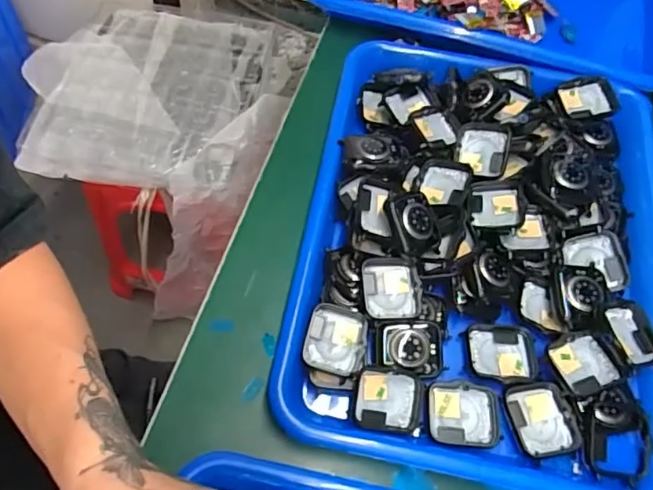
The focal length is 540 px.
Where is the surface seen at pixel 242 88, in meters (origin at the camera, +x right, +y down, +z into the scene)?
(-0.131, -0.242, 0.829)

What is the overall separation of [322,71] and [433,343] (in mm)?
251

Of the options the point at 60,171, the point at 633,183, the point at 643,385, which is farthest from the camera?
the point at 60,171

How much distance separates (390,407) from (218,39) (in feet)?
2.331

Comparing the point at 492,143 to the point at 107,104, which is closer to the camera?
the point at 492,143

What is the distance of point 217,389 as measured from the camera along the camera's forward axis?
0.349 m

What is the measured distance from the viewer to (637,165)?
45.1cm

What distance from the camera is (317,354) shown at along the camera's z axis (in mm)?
345

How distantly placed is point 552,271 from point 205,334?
0.243 metres

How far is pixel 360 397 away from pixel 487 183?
177mm

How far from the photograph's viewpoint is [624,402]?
0.343 m

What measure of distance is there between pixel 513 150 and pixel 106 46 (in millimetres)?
697

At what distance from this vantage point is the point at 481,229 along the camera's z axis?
14.70 inches

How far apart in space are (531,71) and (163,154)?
50.1 centimetres

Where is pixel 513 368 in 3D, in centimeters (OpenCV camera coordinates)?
(11.9, 7.9, 35.7)

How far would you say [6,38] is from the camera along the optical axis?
128.9 centimetres

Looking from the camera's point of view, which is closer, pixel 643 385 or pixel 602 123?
pixel 643 385

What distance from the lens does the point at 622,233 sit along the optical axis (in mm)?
400

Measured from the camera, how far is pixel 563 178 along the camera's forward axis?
0.387 metres

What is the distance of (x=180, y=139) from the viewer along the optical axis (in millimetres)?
767

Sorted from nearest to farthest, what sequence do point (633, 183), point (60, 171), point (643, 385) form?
point (643, 385)
point (633, 183)
point (60, 171)

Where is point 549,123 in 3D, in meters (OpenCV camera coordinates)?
(0.170, -0.093, 0.430)

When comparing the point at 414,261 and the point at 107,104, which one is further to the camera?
the point at 107,104
